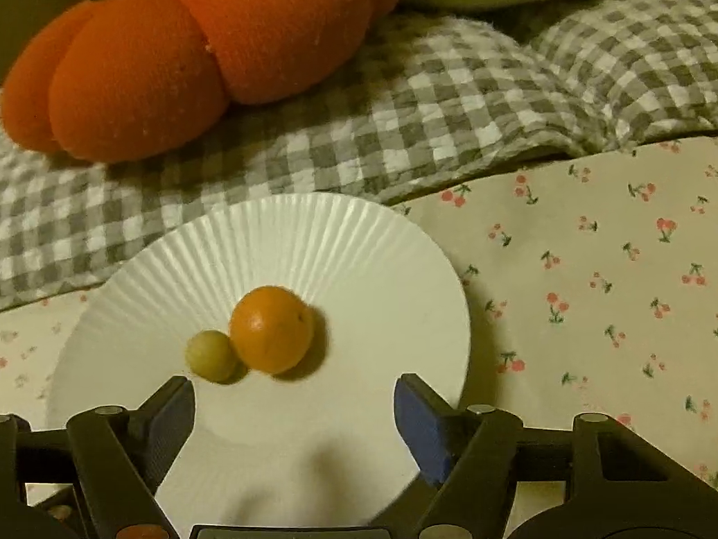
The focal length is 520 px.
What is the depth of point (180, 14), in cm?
30.1
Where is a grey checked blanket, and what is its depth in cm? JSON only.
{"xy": [439, 100], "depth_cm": 32.6}
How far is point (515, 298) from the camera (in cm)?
24.8
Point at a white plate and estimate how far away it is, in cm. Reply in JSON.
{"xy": [312, 450], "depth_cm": 21.5}
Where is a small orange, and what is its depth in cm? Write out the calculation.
Position in the image: (273, 322)
Opposite edges: (251, 368), (289, 291)
Span in the image = sqrt((289 - 251)**2 + (368 - 291)**2) = 86 px
Real span ~ 4.1 cm
Depth = focal length * real span / span in the image = 520 * 4.1 / 86 = 24.8 cm
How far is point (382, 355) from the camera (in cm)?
22.8
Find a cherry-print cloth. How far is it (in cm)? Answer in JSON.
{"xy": [658, 287], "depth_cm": 21.7}
